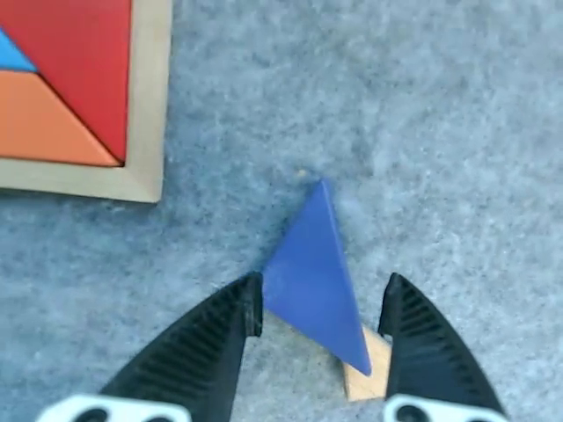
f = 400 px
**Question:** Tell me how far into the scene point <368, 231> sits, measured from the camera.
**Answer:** Approx. 14.0 cm.

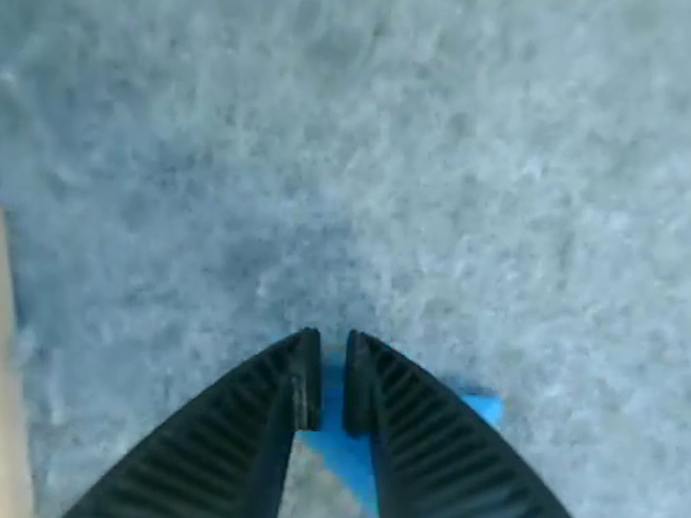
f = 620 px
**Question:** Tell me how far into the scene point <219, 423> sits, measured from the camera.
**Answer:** Approx. 9.7 cm.

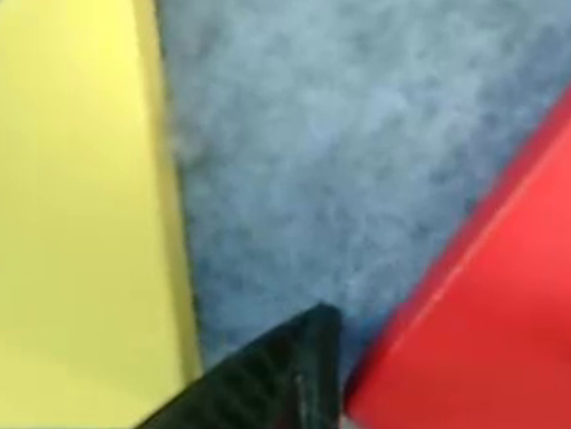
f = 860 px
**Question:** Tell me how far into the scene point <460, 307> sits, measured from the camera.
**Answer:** Approx. 10.3 cm.

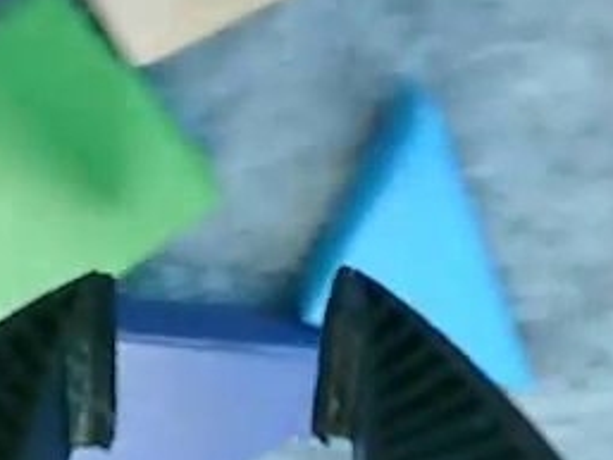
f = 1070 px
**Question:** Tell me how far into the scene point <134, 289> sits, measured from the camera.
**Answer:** Approx. 14.5 cm.

